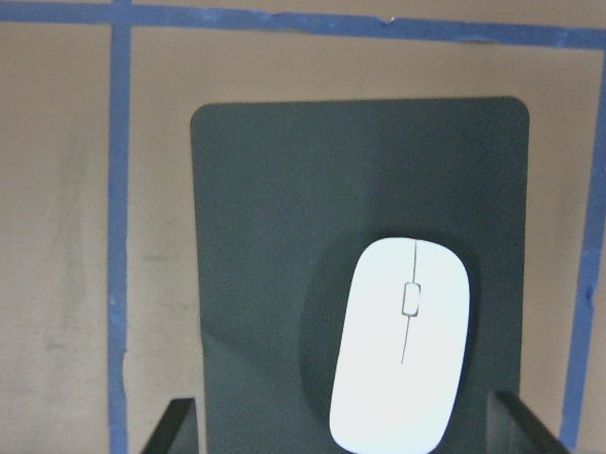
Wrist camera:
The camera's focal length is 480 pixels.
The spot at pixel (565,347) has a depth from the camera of twenty-six centimetres.
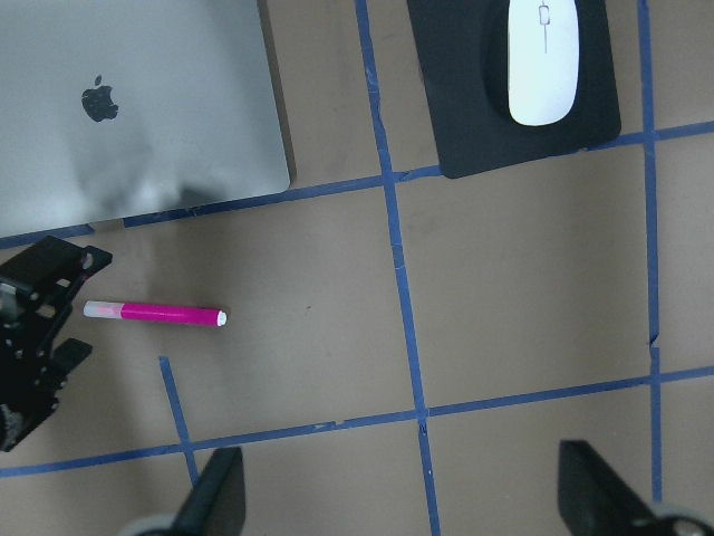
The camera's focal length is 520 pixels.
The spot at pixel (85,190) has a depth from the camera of forty-seven centimetres.
